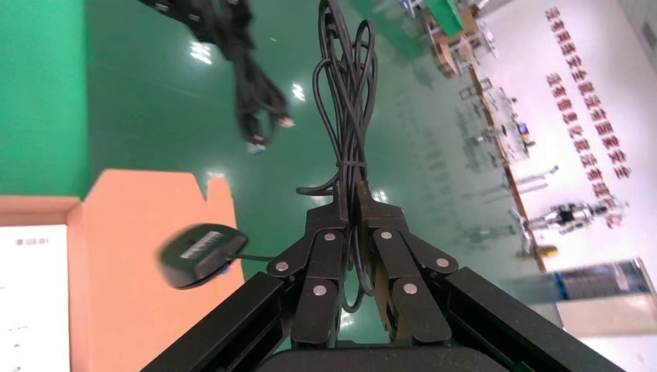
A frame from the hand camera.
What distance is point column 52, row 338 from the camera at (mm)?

403

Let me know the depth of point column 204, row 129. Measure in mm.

685

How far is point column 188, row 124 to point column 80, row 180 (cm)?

23.3

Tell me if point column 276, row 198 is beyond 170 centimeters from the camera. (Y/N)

N

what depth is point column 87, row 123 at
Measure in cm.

50.7

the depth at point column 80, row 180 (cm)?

47.0

